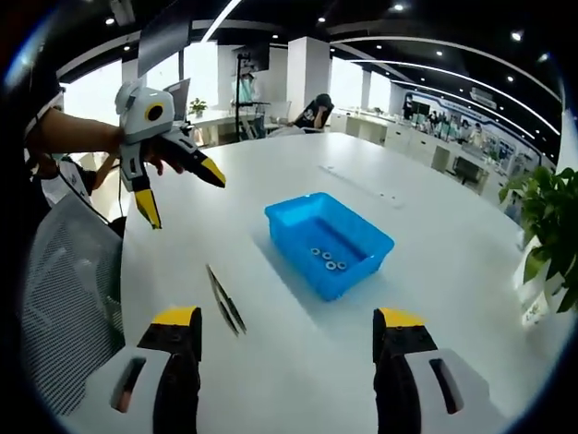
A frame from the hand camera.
<question>Estimate how far from the lens the surface at <397, 100> is.</question>
<answer>about 4.57 m</answer>
<question>Where along the depth axis is the surface at <299, 60>, counting from the camera?</question>
<answer>about 3.24 m</answer>
<question>The surface at <453, 259>: more than 0.6 m from the lens or not?</question>
<answer>no</answer>
<question>Tell me how far into the scene the surface at <319, 113> sits, measured from the camera.</question>
<answer>about 2.07 m</answer>
<question>Which of these two is further from the camera: the surface at <368, 133>, the surface at <272, 368>?</question>
<answer>the surface at <368, 133></answer>
<question>How much distance lies between the surface at <394, 357> and the surface at <272, 368>, point to point?</question>
<answer>about 0.13 m</answer>
<question>What's the straight distance from the surface at <319, 113> over to the surface at <453, 259>?</question>
<answer>about 2.23 m</answer>
<question>If I'm looking through this camera, how far away is the surface at <394, 357>?</question>
<answer>about 0.08 m</answer>
